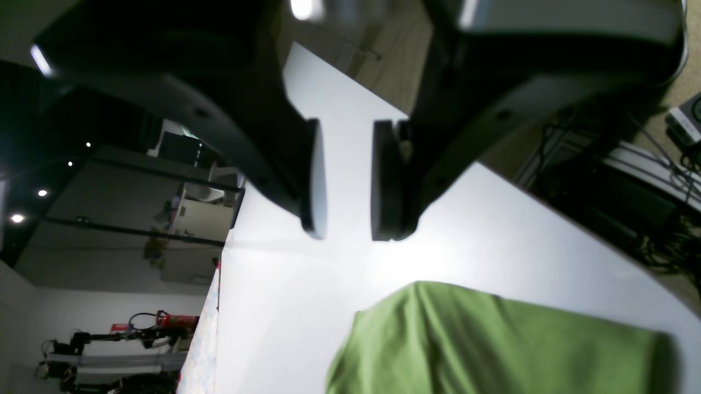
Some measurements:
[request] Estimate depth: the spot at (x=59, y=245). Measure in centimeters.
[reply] I'd estimate 319.8 centimeters.
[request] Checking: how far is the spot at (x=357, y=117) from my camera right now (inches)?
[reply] Around 14.6 inches.
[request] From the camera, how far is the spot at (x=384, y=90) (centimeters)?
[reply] Maybe 177.6 centimeters.
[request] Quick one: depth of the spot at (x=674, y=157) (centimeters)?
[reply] I'd estimate 61.8 centimeters.
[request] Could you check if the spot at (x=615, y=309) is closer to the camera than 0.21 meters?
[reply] Yes
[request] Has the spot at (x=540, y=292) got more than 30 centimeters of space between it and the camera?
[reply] No
